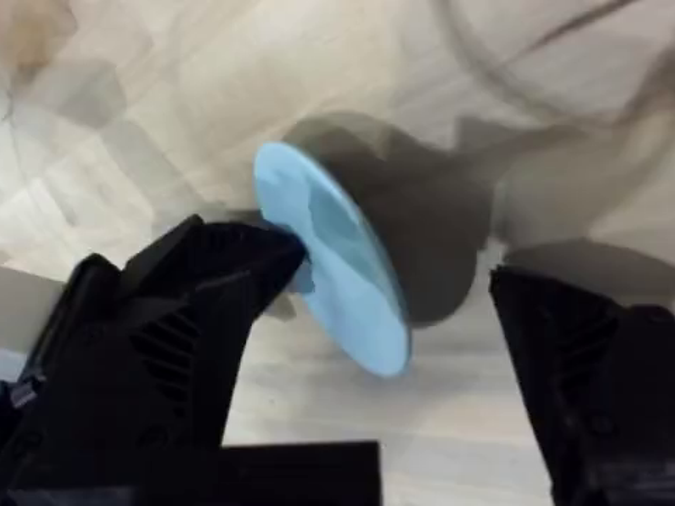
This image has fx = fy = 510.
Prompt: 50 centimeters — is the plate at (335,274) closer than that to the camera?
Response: Yes

